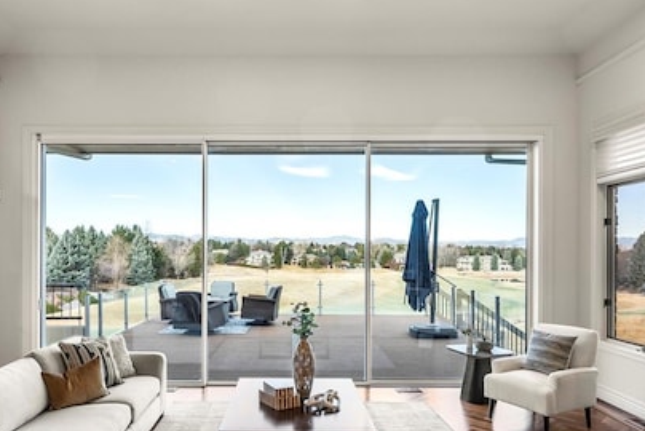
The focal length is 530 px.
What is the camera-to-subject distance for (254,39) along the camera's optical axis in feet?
17.4

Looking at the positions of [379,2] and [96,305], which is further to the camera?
[96,305]

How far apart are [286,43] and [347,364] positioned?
11.2 feet

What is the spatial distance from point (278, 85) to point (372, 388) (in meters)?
3.32

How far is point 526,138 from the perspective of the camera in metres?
5.78

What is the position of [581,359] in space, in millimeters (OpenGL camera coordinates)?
(2081, -1173, -4336)

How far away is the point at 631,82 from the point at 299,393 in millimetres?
4022

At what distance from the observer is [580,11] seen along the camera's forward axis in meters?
4.94

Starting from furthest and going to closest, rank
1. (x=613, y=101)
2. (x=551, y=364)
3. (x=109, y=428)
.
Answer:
1. (x=613, y=101)
2. (x=551, y=364)
3. (x=109, y=428)

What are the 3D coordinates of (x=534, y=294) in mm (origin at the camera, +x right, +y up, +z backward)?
(2262, -863, -5806)

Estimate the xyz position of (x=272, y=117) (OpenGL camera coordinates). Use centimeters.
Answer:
(-54, 101, -561)

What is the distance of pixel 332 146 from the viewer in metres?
5.74

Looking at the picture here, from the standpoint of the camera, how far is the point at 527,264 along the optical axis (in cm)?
590

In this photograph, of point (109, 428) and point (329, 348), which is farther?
point (329, 348)

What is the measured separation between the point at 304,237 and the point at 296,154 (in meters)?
0.90

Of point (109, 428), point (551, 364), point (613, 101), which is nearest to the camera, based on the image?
point (109, 428)

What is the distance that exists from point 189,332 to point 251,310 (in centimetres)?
72

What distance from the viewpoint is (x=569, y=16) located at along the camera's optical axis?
504cm

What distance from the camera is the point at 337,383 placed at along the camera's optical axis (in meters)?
4.04

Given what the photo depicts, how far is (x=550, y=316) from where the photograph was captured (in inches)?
222

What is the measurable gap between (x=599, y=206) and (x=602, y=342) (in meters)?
1.33

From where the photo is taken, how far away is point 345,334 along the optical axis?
575cm

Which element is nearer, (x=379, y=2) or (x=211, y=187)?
(x=379, y=2)
